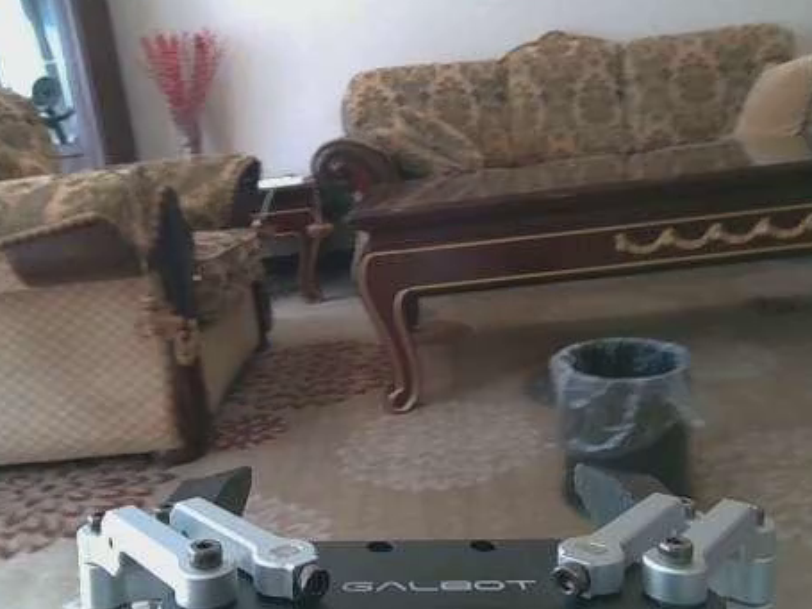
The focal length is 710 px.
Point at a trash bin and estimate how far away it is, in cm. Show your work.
Pixel: (623, 399)
Endpoints: (561, 421), (693, 415)
Apparent span = √((693 - 561)² + (421 - 415)²) = 132 px
True span ≈ 20.5 cm
Depth = focal length × true span / apparent span = 710 × 20.5 / 132 = 110.3 cm
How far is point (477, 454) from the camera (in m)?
1.49
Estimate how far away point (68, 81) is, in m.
3.18
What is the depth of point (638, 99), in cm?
319.9
